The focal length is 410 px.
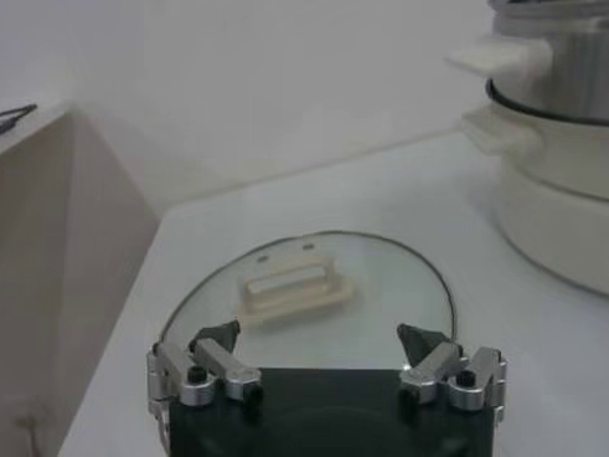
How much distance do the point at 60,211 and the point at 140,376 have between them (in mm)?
420

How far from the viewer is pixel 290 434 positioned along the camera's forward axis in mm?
127

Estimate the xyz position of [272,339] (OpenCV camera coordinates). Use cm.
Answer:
(-2.9, 10.1, 37.3)

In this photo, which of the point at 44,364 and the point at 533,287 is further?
the point at 44,364

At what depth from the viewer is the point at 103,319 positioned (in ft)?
2.58

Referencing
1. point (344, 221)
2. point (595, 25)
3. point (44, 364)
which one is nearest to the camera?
point (595, 25)

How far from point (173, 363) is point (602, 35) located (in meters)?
0.29

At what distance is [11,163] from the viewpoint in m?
0.62

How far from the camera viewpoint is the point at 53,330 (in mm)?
786

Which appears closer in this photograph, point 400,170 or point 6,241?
point 400,170

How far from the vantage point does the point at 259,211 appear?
0.58 metres

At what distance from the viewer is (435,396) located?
0.486 ft

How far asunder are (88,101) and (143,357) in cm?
39.7

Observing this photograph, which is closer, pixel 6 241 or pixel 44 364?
pixel 6 241

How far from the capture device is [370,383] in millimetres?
156

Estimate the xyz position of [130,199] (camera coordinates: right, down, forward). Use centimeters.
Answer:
(-28.6, -4.8, 67.0)

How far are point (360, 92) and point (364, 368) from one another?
0.43 metres

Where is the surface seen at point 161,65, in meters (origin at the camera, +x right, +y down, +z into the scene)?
(-0.201, -0.229, 0.573)

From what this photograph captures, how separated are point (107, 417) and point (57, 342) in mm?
563

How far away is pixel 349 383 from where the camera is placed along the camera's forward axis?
15.6cm

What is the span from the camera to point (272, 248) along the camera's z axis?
49.2 cm

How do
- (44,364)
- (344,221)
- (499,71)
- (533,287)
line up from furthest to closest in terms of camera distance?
(44,364)
(344,221)
(533,287)
(499,71)

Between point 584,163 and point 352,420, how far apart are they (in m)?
0.25
